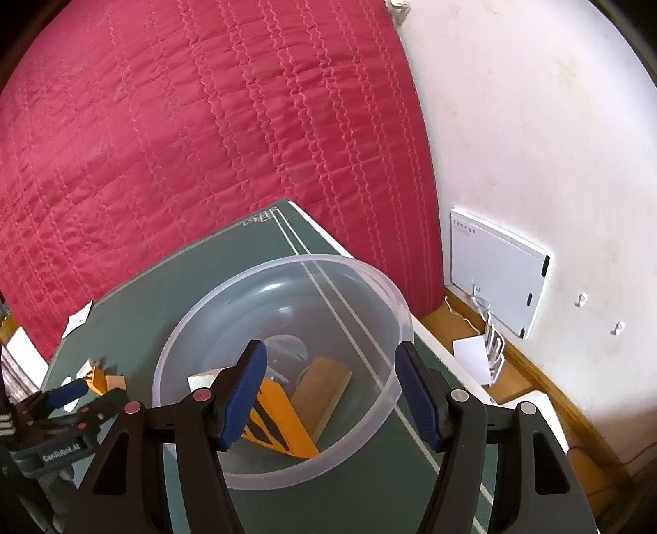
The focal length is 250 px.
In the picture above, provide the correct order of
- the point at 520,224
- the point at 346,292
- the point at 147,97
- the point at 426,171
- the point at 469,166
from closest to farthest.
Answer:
1. the point at 346,292
2. the point at 147,97
3. the point at 520,224
4. the point at 469,166
5. the point at 426,171

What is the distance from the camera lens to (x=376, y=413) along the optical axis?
11.7 cm

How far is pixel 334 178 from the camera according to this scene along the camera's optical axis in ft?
2.127

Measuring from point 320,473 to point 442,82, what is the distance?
2.776 feet

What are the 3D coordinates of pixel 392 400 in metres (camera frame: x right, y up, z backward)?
(0.034, -0.065, -0.122)

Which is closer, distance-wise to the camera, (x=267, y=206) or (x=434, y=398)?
(x=434, y=398)

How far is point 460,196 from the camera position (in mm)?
716

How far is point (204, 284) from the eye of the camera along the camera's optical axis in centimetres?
36.0

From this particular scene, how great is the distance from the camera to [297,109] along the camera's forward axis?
533mm

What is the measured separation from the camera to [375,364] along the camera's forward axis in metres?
0.180

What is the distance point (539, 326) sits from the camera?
566 mm

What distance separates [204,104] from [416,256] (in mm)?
822

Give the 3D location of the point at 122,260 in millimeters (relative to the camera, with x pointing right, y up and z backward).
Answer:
(-565, 49, -522)

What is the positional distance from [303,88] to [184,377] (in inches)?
25.89

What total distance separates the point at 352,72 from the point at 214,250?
583mm

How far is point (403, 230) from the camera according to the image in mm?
803

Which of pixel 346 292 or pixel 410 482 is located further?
pixel 346 292
